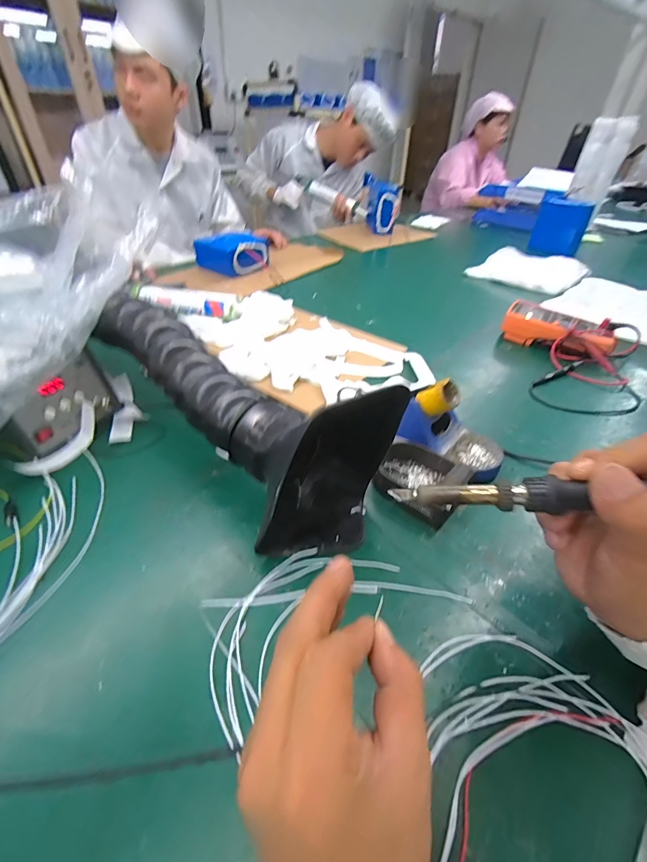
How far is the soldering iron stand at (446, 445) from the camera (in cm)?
43.0
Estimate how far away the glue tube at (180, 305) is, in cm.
77.6
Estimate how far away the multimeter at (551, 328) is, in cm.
71.1
